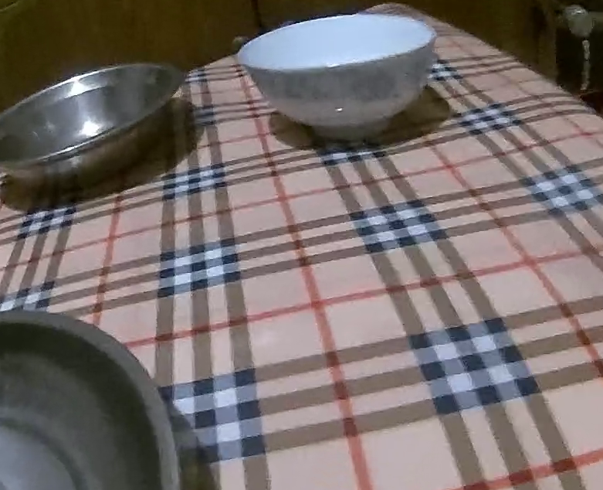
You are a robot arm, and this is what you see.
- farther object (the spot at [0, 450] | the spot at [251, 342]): the spot at [251, 342]
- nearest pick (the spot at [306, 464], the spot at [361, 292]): the spot at [306, 464]
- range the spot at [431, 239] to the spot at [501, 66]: 10.3 inches
